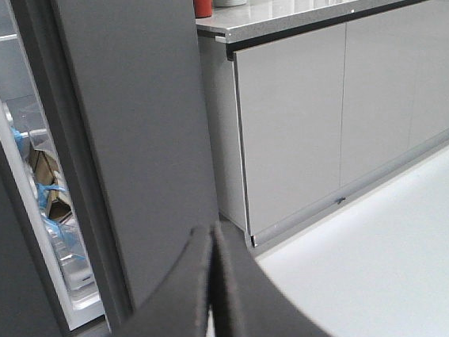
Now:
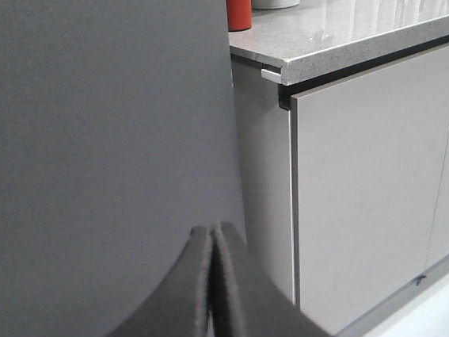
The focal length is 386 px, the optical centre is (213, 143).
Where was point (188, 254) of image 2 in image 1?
on the gripper
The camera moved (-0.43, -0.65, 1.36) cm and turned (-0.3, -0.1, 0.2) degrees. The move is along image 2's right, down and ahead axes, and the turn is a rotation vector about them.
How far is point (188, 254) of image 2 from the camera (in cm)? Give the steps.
In image 1: it moves with the camera, so can't triangulate
Depth by eye ≈ 9.3 cm
